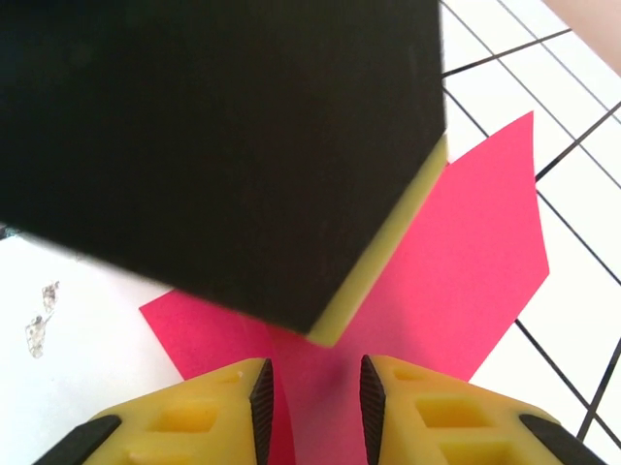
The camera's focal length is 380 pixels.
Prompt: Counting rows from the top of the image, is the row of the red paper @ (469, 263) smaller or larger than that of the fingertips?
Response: Smaller

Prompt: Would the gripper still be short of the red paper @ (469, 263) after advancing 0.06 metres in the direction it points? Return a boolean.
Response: True

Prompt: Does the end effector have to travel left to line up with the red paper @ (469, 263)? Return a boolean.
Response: False

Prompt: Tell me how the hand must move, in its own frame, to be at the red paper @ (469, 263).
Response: Right by 0.076 metres, down by 0.023 metres and forward by 0.094 metres

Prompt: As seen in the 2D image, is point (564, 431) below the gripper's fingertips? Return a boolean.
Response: True

